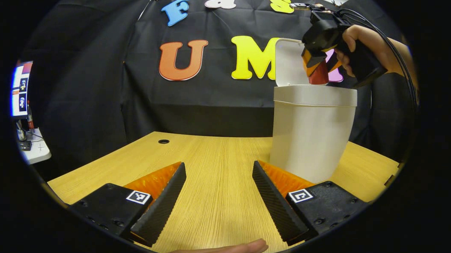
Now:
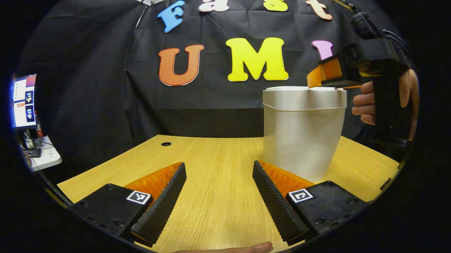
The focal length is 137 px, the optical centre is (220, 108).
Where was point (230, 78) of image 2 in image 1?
[233, 75]
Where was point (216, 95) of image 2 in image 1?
[218, 92]
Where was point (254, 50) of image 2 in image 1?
[259, 49]
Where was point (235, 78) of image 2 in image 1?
[239, 76]
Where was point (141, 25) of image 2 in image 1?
[144, 18]
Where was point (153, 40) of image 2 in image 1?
[156, 33]
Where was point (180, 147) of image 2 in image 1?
[179, 145]
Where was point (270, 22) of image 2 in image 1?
[276, 22]
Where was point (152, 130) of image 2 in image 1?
[148, 126]
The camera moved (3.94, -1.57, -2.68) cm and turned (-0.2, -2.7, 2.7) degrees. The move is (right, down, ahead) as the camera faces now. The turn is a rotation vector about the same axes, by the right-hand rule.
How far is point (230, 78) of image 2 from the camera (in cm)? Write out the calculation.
In image 1: (233, 75)
Lens distortion: too large to triangulate
Depth ≈ 71.3 cm
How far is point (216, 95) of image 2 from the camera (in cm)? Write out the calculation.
In image 1: (218, 92)
Lens distortion: small
Corrected for the turn = (218, 92) rotated by (0.2, 2.7, -2.7) degrees = (224, 91)
Disparity in x = 224 - 216 = 8 px, too small to triangulate
Depth ≈ 71.8 cm
